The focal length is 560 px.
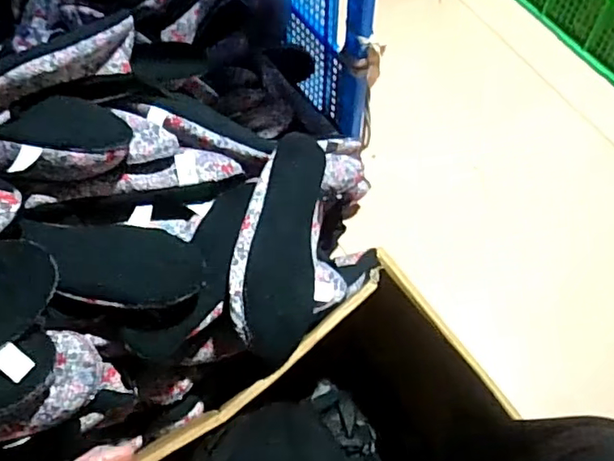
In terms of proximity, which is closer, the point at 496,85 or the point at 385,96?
the point at 496,85

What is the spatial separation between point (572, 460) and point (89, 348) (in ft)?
1.405

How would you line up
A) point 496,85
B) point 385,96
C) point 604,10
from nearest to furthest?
point 604,10 → point 496,85 → point 385,96

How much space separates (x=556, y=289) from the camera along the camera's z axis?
5.085ft

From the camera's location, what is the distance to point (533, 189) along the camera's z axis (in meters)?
1.530

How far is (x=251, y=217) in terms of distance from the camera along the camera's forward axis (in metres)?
0.619

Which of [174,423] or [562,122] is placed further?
[562,122]

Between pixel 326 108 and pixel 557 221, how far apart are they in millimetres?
783

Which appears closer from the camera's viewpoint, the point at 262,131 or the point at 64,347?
the point at 64,347

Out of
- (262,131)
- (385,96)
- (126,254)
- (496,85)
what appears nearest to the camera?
(126,254)

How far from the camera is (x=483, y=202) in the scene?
1.652m

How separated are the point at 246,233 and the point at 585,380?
4.271 feet

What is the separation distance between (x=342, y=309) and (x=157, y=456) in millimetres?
252

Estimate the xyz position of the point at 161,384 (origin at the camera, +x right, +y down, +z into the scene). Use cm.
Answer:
(-17.0, 17.9, 63.9)

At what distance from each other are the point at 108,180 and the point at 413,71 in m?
1.237

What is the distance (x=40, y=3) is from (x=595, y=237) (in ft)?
4.247

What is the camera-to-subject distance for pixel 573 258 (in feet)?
4.871

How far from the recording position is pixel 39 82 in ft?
1.876

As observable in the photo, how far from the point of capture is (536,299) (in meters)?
1.610

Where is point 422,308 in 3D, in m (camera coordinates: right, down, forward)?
(0.130, 0.089, 0.639)

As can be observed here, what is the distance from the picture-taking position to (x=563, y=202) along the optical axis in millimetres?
1467

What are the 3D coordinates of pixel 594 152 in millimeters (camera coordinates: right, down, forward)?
(670, -180, 1349)

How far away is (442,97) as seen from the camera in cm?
162.6
